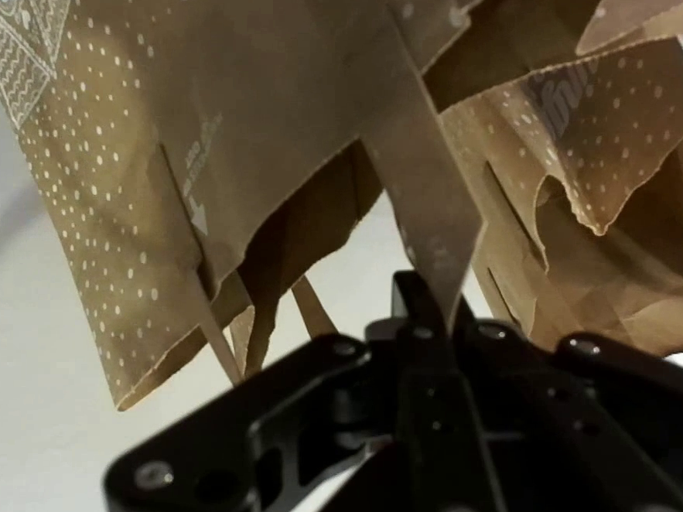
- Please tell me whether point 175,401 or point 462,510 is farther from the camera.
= point 175,401
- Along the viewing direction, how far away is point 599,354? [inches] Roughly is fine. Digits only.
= 5
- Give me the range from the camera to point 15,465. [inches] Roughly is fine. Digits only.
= 18
